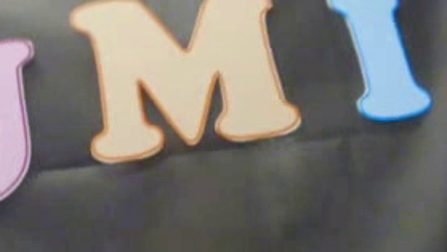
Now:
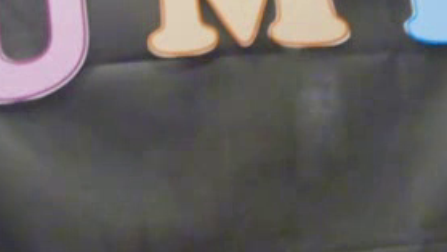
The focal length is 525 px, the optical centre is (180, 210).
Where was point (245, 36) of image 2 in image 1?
[192, 133]
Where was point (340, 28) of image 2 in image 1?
[290, 115]
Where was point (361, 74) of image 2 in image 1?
[314, 160]
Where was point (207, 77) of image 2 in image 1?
[156, 177]
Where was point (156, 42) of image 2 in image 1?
[99, 147]
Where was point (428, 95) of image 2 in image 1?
[385, 174]
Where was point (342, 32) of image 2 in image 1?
[292, 120]
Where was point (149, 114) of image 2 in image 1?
[99, 219]
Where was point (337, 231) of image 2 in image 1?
out of view
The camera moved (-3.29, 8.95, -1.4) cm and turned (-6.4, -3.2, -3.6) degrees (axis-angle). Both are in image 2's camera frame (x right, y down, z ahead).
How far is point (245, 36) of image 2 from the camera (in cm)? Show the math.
Same point in image 1: (192, 133)
Lens distortion: too large to triangulate
Depth by eye: about 77.5 cm
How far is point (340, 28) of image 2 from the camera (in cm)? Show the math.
Same point in image 1: (290, 115)
Lens distortion: too large to triangulate
Depth by eye: about 78.1 cm
